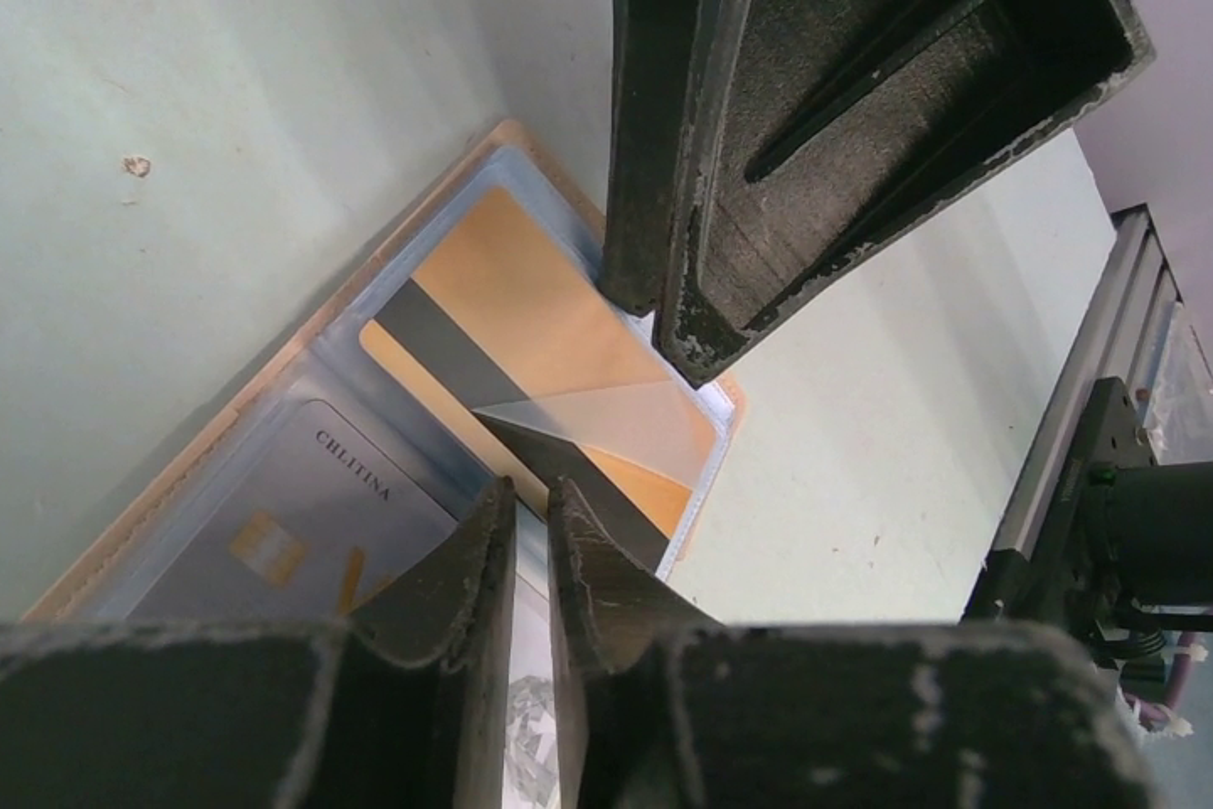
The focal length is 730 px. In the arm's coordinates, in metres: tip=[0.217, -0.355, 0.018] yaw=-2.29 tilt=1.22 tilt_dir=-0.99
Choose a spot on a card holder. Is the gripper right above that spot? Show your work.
Card holder: at (467, 371)
Spot straight below the gripper: (496, 499)
Error right in the image ≈ -0.013 m
Error up in the image ≈ 0.025 m
Image right, in the arm's axes = (cos(yaw), sin(yaw)) = (cos(-2.29), sin(-2.29)) = (-0.659, -0.752)
Image up, in the arm's axes = (-sin(yaw), cos(yaw)) = (0.752, -0.659)
Move = error right × image right + error up × image up = -0.013 × (-0.659, -0.752) + 0.025 × (0.752, -0.659) = (0.027, -0.007) m
New position = tip + move = (0.217, -0.355) + (0.027, -0.007) = (0.244, -0.362) m
Distance to move = √(0.027² + (-0.007)²) = 0.028 m
Lined up (within 0.02 m)? 0.028 ≥ 0.02, so no
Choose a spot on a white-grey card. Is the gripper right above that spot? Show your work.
White-grey card: at (327, 523)
Spot straight below the gripper: (496, 499)
Error right in the image ≈ -0.038 m
Error up in the image ≈ -0.007 m
Image right, in the arm's axes = (cos(yaw), sin(yaw)) = (cos(-2.29), sin(-2.29)) = (-0.659, -0.752)
Image up, in the arm's axes = (-sin(yaw), cos(yaw)) = (0.752, -0.659)
Move = error right × image right + error up × image up = -0.038 × (-0.659, -0.752) + (-0.007) × (0.752, -0.659) = (0.020, 0.033) m
New position = tip + move = (0.217, -0.355) + (0.020, 0.033) = (0.237, -0.322) m
Distance to move = √(0.020² + 0.033²) = 0.039 m
Lined up (within 0.02 m)? 0.039 ≥ 0.02, so no
